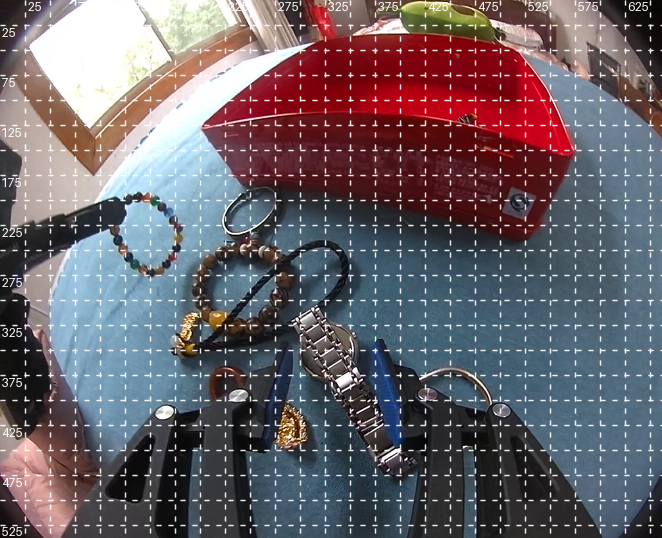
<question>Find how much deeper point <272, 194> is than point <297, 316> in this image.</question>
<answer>About 5.9 cm.</answer>
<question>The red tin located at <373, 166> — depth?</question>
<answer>About 13.1 cm.</answer>
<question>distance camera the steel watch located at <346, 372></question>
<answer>About 11.7 cm.</answer>
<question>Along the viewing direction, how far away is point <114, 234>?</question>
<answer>About 12.1 cm.</answer>
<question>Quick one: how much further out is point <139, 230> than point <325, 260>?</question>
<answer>About 9.1 cm.</answer>
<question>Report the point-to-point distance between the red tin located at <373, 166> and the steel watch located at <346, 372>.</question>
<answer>About 11.0 cm.</answer>
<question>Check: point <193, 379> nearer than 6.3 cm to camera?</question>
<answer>No.</answer>
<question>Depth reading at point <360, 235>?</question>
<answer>About 15.4 cm.</answer>
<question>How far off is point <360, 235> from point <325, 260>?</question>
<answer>About 2.6 cm.</answer>
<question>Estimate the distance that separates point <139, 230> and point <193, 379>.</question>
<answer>About 21.6 cm.</answer>
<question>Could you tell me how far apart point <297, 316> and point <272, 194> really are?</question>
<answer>About 11.0 cm.</answer>
